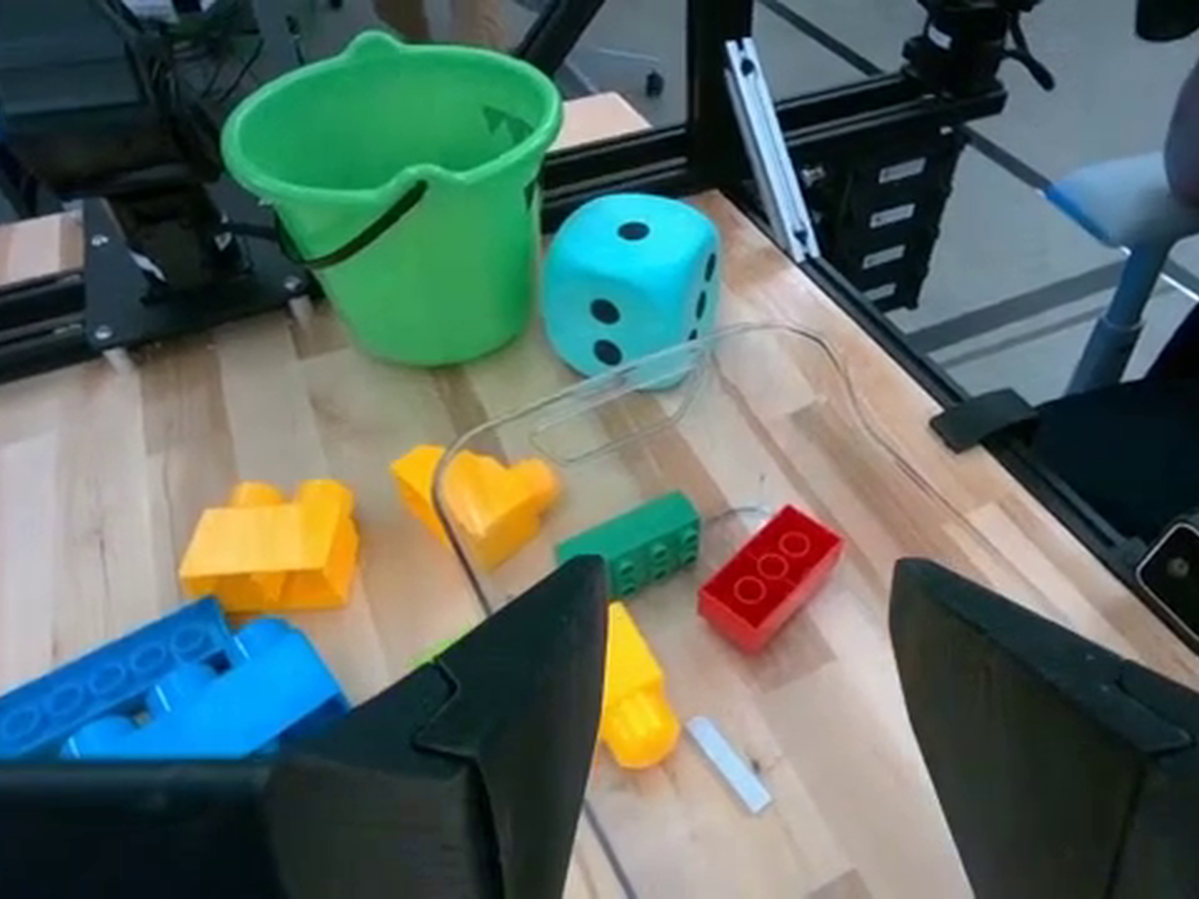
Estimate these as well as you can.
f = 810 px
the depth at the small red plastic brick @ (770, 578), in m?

0.352 metres

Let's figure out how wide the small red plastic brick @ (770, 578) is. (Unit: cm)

3.6 centimetres

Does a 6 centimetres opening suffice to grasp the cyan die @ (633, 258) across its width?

nope

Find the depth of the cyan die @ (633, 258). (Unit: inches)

16.4 inches

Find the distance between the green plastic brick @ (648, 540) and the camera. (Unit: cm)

35.1 centimetres

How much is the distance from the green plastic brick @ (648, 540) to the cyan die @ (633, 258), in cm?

15.3 centimetres

